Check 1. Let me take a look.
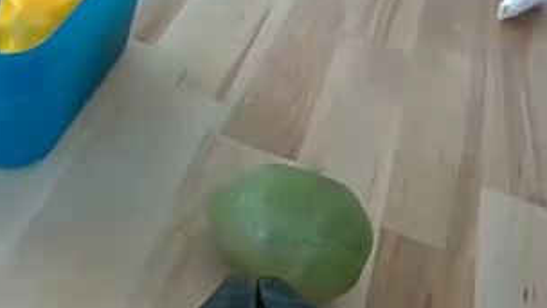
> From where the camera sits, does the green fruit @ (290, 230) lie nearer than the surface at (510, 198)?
Yes.
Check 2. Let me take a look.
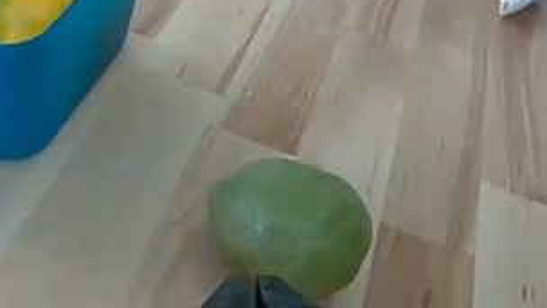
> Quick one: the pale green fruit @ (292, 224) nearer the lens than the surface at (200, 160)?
Yes.
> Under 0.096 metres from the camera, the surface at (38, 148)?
No.
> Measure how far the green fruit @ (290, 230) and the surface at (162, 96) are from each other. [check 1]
About 0.117 metres, straight-line.
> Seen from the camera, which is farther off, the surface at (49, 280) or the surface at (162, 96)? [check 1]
I'd go with the surface at (162, 96).
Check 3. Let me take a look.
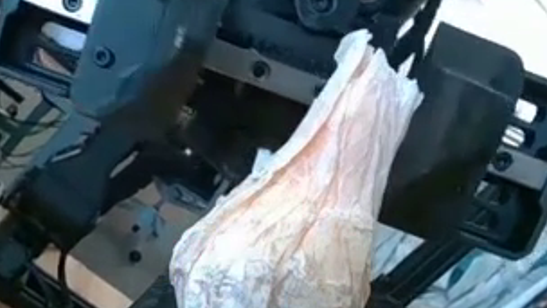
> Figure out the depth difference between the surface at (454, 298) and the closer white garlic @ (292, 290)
It's 2.441 metres deeper.
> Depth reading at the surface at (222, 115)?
The camera is 0.193 metres from the surface at (222, 115).
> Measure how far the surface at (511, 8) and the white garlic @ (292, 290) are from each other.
Roughly 4.353 metres in a straight line.
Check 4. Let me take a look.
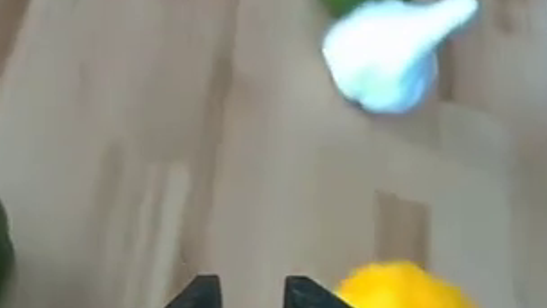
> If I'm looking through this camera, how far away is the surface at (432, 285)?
0.239 metres, roughly.
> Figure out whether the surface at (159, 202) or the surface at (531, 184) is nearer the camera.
It looks like the surface at (159, 202) is nearer.
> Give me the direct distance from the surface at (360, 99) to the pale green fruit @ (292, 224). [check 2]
0.134 metres
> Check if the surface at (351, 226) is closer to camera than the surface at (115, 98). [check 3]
Yes.
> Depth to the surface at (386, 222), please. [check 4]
Roughly 0.294 metres.
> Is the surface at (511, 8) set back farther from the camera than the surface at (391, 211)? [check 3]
Yes.
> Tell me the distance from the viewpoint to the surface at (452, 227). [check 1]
It's 0.273 metres away.
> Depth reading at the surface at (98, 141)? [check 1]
I'd say 0.255 metres.
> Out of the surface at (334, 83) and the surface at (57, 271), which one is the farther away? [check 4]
Looks like the surface at (334, 83).
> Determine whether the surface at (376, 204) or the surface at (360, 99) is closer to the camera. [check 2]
Looks like the surface at (376, 204).
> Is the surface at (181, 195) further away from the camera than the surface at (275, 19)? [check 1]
No.
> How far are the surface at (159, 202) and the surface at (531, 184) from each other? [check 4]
~0.222 metres
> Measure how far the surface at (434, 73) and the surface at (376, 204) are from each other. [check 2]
I get 0.113 metres.
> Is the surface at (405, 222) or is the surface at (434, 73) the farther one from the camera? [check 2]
The surface at (434, 73) is the farther one.
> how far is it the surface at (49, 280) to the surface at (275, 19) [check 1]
approx 0.209 metres
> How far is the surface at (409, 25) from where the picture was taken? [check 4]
0.283 metres, roughly.
